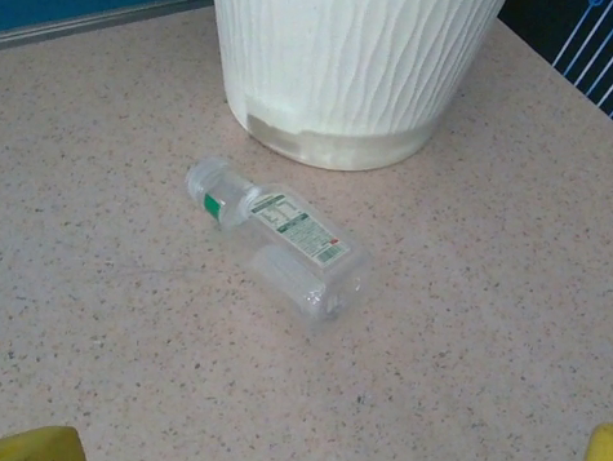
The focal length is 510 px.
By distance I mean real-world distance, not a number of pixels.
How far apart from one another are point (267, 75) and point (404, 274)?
0.189m

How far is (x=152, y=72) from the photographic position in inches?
20.16

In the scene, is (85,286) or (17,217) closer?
(85,286)

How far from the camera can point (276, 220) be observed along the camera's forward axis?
349 mm

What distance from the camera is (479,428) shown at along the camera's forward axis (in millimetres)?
340

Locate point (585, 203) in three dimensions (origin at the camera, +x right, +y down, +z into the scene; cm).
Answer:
(26.7, -2.6, 47.5)

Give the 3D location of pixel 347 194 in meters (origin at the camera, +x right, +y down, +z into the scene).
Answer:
(0.037, -0.031, 0.450)

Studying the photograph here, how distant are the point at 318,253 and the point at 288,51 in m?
0.148

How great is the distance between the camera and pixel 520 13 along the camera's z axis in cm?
61.7

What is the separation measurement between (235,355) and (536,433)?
8.65 inches

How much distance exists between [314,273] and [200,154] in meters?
0.189

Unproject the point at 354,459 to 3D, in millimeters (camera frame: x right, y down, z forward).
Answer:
(31, 150, 320)

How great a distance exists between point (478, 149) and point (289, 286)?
0.272m

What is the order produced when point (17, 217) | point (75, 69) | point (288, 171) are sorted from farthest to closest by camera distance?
point (75, 69), point (288, 171), point (17, 217)

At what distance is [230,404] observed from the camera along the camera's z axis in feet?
1.092

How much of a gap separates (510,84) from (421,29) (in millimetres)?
278

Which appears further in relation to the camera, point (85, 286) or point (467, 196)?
point (467, 196)

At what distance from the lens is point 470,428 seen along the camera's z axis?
339 millimetres

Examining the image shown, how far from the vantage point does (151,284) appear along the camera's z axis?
378 mm

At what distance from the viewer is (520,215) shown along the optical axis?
0.457 metres

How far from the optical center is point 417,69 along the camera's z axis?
0.369 meters

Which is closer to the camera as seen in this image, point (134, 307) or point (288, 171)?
point (134, 307)

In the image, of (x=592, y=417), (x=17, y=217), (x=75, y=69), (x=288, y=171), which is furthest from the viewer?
(x=75, y=69)
